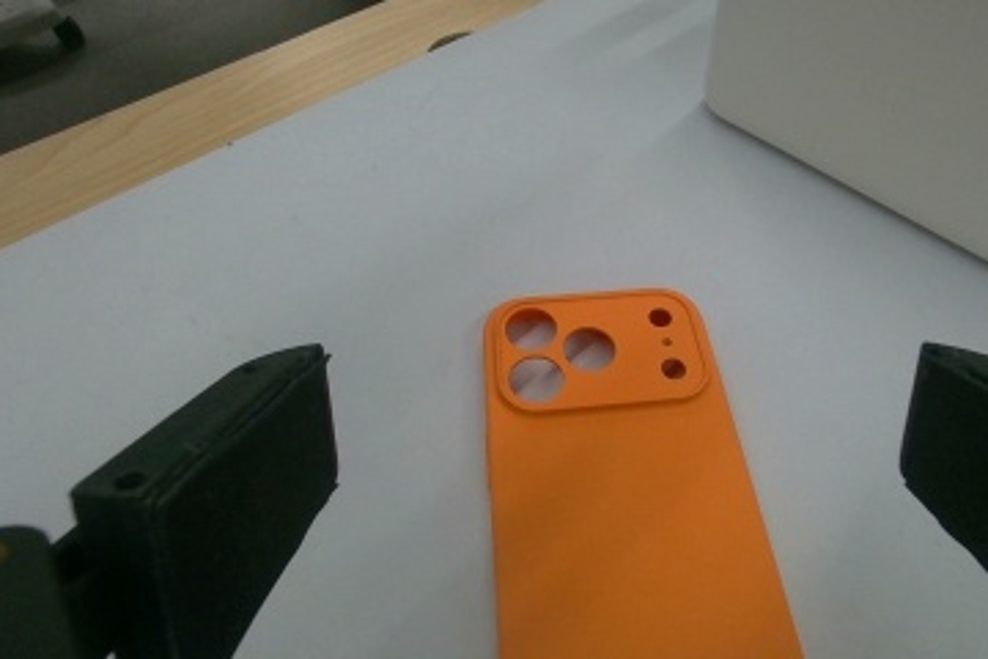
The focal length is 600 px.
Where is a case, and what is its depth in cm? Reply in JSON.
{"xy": [624, 495], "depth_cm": 16.9}
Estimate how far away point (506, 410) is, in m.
0.183
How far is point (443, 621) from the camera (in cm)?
15.9
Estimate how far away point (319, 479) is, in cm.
8.1
